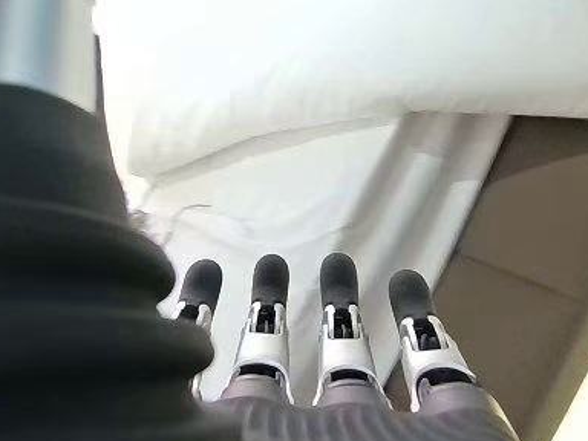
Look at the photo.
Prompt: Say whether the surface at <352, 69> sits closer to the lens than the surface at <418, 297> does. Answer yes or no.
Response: no

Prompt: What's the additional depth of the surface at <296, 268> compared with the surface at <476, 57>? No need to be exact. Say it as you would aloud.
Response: twelve centimetres

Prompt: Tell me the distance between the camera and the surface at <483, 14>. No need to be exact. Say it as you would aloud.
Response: fifty-two centimetres

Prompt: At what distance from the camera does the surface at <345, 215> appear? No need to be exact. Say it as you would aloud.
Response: sixty-one centimetres

